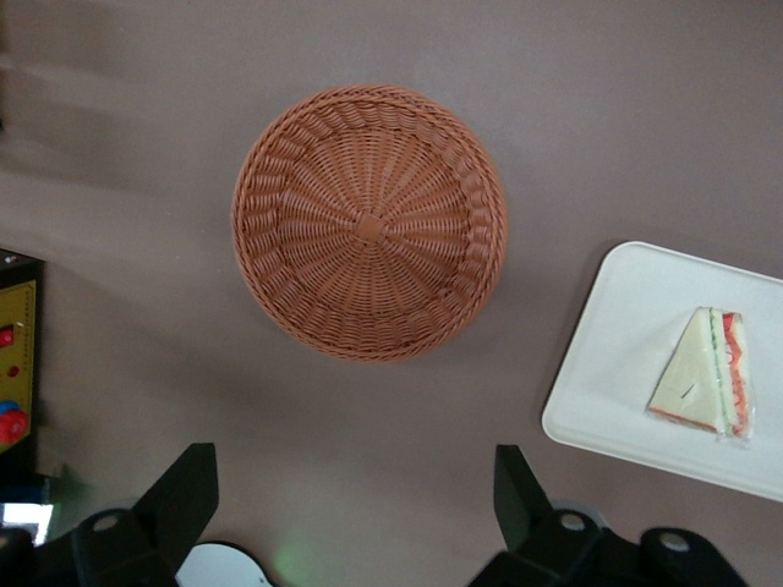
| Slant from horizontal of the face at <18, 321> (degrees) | 87 |
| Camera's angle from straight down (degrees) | 16 |
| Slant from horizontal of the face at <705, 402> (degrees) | 0 |
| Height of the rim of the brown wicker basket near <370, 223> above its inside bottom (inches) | 1.9 |
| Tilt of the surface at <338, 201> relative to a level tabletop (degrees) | 3 |
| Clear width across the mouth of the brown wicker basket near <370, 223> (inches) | 10.8 |
